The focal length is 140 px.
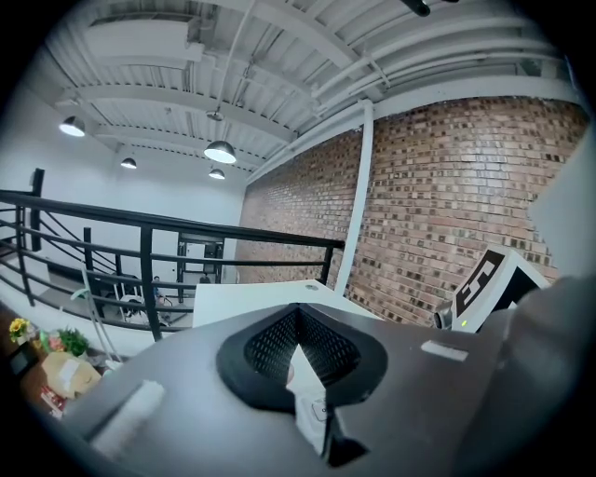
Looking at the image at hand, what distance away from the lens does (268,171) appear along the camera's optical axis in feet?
12.465

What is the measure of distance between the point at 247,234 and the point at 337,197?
117.3 centimetres

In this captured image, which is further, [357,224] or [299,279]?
[299,279]

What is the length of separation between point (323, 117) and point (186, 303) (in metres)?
7.049

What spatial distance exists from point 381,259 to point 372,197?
57.7 cm

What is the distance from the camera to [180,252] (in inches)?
206.30

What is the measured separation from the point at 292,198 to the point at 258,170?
2.471 meters

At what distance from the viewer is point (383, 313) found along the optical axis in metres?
0.991

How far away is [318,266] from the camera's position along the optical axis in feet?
5.610

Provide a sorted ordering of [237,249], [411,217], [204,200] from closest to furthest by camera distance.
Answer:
[411,217]
[204,200]
[237,249]

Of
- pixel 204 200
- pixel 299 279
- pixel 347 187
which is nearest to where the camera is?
pixel 347 187

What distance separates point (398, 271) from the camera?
96.3 centimetres

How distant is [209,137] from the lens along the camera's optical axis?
10.047 ft

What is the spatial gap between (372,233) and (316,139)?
6.133 ft

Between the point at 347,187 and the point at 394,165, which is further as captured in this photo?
the point at 347,187

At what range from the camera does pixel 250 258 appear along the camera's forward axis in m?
4.059

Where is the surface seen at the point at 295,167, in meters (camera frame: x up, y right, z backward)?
(1.337, -0.045, -2.538)

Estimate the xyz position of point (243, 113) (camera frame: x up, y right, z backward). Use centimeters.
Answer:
(226.9, -99.8, -199.1)

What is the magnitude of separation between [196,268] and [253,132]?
7055 mm

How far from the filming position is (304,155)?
7.720ft

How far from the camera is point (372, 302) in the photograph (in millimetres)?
1095

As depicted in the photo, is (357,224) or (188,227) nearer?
(188,227)

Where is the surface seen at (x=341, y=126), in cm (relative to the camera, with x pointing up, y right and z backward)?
(153.9, 60.0, -161.6)
